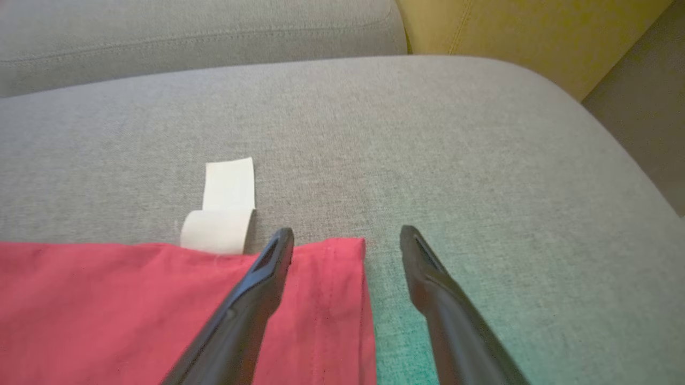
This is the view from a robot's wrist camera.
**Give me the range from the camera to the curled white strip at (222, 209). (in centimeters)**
13 cm

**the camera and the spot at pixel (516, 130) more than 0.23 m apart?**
no

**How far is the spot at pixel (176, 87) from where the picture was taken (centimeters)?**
19 cm

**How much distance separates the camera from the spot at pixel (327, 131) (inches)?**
7 in

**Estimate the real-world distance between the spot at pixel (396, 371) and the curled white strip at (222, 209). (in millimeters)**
108 mm

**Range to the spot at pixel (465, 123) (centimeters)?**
18 cm

